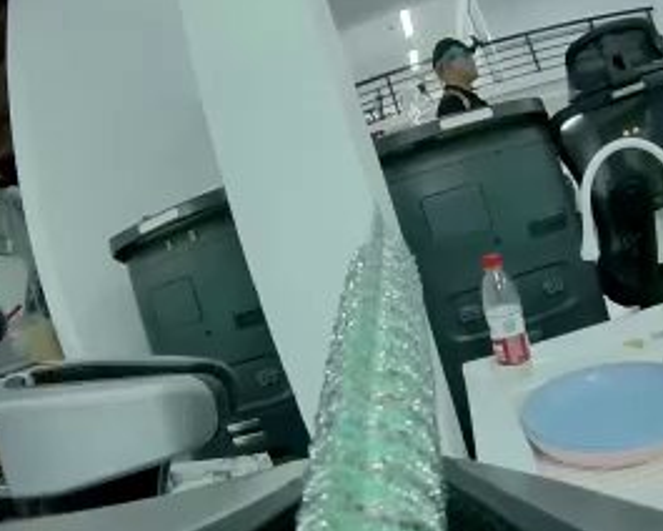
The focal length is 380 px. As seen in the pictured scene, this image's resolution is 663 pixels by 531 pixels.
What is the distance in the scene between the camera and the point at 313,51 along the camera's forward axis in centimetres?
50.8

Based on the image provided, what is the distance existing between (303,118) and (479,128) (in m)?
0.518

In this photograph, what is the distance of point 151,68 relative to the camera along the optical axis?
1339 millimetres

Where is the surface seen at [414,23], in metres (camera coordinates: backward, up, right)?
(-5.523, 4.007, 1.257)

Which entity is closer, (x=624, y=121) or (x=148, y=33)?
(x=624, y=121)

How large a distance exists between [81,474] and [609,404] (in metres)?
0.598

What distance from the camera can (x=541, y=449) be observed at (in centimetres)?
40.4

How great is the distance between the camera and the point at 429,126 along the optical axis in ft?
2.705

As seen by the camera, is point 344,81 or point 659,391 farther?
point 344,81

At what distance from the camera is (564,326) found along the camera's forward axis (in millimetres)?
859

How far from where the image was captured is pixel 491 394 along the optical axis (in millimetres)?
569

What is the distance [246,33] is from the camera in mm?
537

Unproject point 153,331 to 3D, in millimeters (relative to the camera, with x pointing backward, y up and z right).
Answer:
(-1037, -185, -507)

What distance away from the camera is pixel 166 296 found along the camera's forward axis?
1.011 metres

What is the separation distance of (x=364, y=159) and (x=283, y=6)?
26.9cm

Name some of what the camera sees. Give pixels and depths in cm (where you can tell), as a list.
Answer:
- green mesh scrubber [374,454]
- plate [614,412]: 41.6 cm

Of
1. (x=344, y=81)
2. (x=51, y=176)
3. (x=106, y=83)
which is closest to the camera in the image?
(x=344, y=81)

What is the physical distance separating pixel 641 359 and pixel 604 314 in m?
0.444
